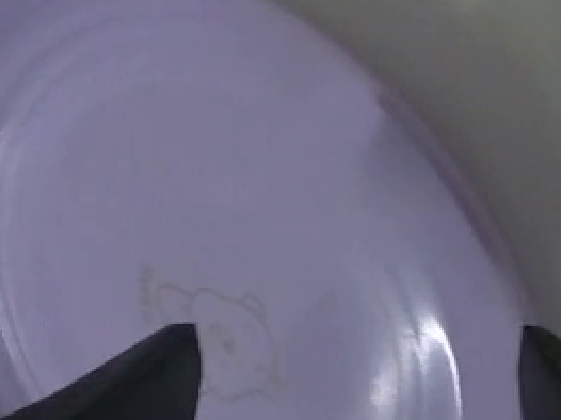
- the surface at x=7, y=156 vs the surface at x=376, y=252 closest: The surface at x=376, y=252
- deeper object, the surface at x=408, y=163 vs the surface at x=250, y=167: The surface at x=250, y=167
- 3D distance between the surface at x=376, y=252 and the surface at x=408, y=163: 2.4 cm
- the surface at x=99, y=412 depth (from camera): 10.3 cm
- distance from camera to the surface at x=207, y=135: 21.4 cm
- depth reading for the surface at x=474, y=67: 16.5 cm
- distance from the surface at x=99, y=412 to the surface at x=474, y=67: 10.2 cm
